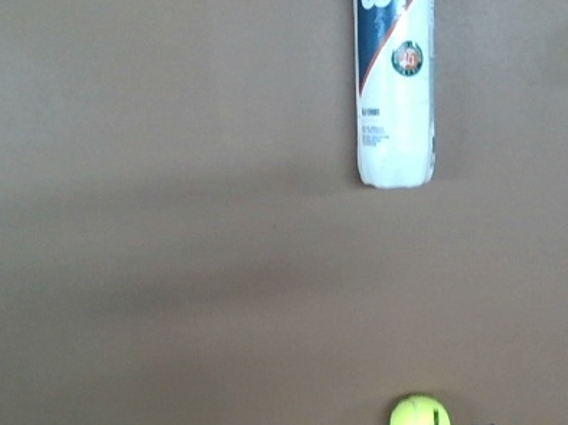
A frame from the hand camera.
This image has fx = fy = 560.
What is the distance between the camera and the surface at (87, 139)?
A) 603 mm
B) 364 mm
A)

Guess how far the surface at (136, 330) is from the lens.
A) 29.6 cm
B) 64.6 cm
B)

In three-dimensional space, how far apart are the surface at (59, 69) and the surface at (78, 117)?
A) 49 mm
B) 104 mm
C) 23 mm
A)

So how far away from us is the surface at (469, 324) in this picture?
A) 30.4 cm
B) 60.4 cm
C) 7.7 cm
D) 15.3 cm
B)

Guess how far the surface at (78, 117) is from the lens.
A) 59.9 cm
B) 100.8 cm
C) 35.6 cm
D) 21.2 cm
A)

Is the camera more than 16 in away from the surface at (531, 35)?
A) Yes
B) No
A)

